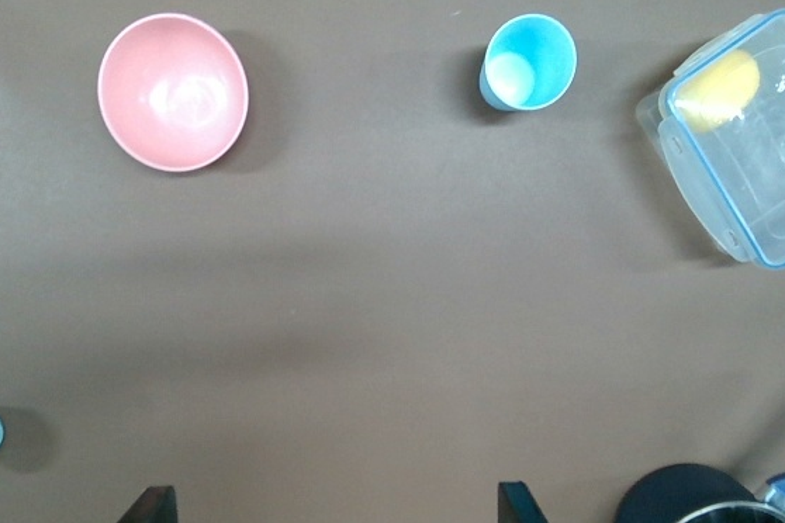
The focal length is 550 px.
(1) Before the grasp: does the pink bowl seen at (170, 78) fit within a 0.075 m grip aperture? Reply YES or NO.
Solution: NO
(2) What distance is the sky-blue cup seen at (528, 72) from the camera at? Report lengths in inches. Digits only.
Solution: 20.5
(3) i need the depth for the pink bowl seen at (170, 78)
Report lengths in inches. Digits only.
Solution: 20.2
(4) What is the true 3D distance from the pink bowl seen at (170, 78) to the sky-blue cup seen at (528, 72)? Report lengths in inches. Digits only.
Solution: 13.4
